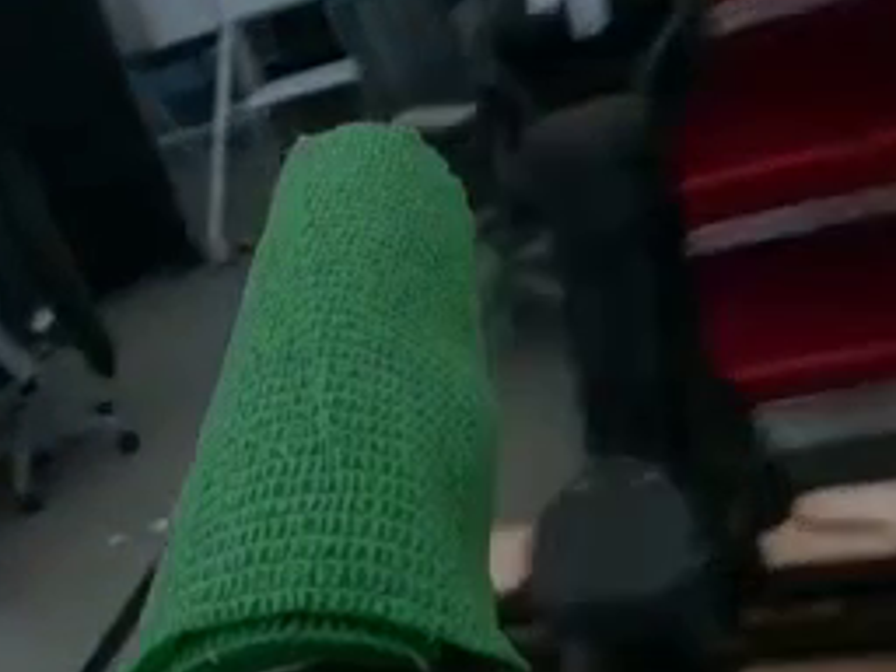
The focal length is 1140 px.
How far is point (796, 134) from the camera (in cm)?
179.5
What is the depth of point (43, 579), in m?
2.923
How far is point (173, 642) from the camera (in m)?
0.103
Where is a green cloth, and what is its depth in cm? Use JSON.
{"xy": [334, 512], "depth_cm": 10.6}
